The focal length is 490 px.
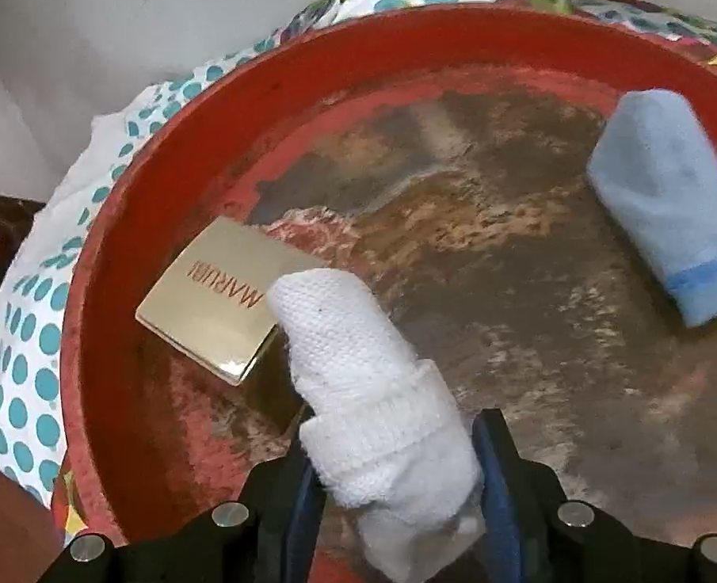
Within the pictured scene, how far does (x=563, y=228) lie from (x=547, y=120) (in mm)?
75

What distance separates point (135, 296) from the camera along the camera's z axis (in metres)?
0.176

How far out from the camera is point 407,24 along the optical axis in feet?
0.786

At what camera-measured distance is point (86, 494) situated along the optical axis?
0.110 meters

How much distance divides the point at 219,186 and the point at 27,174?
109.1 cm

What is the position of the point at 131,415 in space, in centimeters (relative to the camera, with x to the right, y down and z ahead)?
(-7.8, 4.1, 15.0)

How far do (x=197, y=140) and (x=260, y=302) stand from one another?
119mm

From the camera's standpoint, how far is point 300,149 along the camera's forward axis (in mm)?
232

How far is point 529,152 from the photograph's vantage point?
0.214 metres

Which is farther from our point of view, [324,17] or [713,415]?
[324,17]

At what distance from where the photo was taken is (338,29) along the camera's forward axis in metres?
0.232

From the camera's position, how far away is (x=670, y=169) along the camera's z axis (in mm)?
153

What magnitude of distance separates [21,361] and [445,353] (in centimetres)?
34.4

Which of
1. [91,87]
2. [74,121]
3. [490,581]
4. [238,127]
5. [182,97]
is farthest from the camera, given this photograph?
[74,121]

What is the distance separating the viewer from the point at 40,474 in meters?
0.300

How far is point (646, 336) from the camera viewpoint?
0.155 m

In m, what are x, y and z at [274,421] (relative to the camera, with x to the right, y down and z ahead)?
(-0.028, 0.042, 0.153)

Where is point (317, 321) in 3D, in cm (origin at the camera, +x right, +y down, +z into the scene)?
(-0.9, 0.6, 10.2)

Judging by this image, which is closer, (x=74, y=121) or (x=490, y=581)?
(x=490, y=581)

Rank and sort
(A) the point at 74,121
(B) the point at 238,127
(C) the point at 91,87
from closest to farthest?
(B) the point at 238,127 < (C) the point at 91,87 < (A) the point at 74,121

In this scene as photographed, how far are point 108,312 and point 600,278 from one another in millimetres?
183

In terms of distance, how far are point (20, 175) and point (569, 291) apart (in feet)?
4.201

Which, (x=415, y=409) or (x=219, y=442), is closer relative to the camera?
(x=415, y=409)
